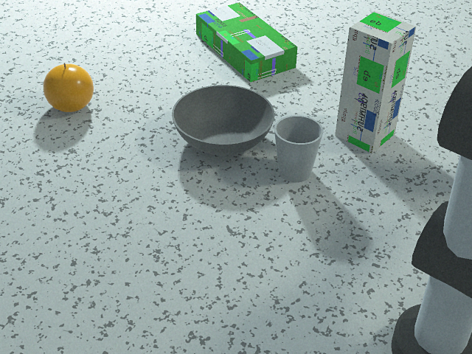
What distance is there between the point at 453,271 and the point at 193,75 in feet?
2.352

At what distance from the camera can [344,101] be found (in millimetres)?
1098

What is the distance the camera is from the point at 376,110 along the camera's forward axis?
1.063 metres

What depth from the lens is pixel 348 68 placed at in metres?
1.060

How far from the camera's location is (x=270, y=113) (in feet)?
3.664

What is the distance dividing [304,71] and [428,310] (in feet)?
2.114

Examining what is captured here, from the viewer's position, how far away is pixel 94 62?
131.1cm

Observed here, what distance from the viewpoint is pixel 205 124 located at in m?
1.157

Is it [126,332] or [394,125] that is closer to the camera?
[126,332]

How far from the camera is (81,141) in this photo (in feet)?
3.697

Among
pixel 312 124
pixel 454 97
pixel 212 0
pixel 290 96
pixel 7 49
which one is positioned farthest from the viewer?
pixel 212 0

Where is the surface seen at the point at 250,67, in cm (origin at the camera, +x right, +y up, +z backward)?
(2.6, 19.5, -124.7)

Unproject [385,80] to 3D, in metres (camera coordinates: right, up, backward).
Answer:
(0.218, 0.141, -1.025)

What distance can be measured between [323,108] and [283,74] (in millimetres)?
124

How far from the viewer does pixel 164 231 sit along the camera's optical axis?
0.974m

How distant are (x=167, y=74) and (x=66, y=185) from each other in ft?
1.105

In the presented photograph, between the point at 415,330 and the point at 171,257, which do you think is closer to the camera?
the point at 415,330
